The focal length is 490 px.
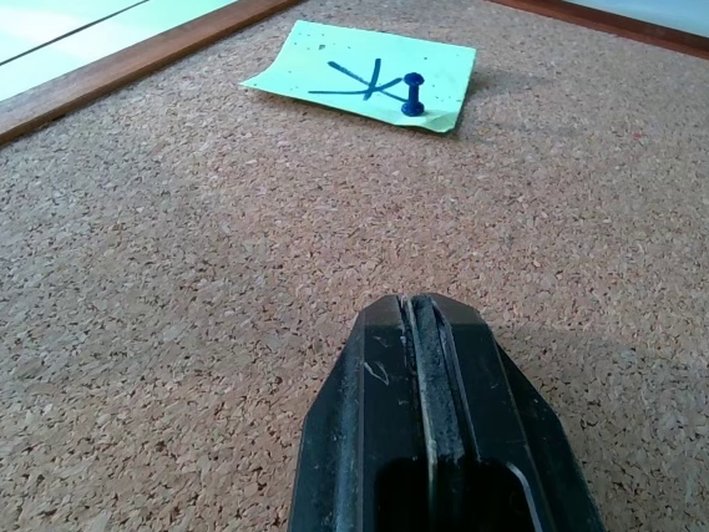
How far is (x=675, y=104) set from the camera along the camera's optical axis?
0.596 ft

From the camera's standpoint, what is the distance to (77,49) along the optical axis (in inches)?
8.81

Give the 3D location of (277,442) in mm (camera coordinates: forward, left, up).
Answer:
(92, 15, -34)

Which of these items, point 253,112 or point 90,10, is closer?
point 253,112

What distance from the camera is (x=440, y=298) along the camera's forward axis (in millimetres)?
98

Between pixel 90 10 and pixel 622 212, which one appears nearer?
pixel 622 212

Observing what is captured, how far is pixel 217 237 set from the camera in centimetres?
12.8

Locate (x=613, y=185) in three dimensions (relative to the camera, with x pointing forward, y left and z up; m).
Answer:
(0.148, -0.080, 0.025)

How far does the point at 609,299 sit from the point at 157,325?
107mm

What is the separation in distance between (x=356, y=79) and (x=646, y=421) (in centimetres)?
14.6

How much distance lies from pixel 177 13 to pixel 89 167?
146 millimetres

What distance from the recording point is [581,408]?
3.88 inches

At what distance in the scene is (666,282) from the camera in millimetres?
122

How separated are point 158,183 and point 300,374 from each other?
0.076m

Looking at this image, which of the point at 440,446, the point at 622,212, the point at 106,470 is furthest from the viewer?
the point at 622,212

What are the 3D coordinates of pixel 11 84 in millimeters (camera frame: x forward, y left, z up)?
(201, 139, 74)

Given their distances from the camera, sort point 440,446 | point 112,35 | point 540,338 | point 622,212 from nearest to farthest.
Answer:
point 440,446 → point 540,338 → point 622,212 → point 112,35

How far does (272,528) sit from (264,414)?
0.021 metres

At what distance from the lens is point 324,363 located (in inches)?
4.11

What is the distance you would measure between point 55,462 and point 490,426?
7.8 centimetres

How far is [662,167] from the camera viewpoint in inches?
6.10

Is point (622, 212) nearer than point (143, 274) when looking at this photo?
No

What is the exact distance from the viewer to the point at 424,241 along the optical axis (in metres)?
0.129
